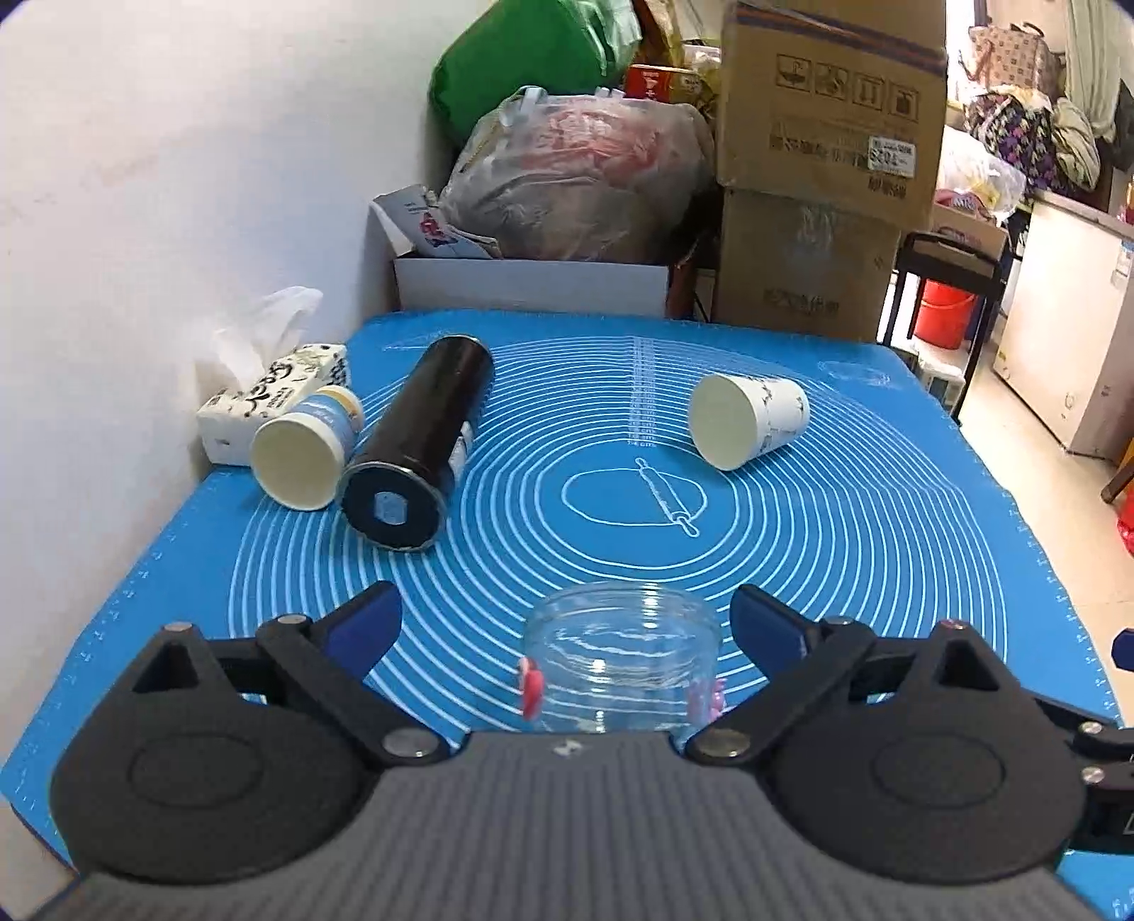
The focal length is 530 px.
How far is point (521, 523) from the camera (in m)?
0.337
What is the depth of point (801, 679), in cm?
7.3
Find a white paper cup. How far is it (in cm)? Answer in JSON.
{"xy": [738, 417], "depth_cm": 35.7}
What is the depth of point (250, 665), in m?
0.080
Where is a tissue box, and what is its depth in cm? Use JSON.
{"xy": [230, 417], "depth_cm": 34.9}
